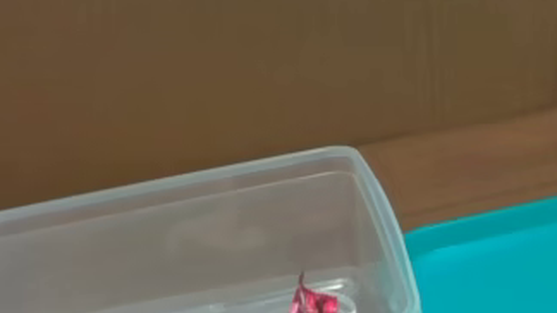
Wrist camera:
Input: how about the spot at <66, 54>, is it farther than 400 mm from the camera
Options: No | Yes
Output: Yes
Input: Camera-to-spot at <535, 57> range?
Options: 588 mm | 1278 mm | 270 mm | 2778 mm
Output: 588 mm
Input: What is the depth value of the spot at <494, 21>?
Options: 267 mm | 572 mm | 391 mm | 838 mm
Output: 572 mm
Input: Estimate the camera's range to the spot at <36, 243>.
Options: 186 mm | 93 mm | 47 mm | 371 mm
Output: 371 mm
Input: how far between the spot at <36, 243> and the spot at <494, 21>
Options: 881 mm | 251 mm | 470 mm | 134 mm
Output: 470 mm
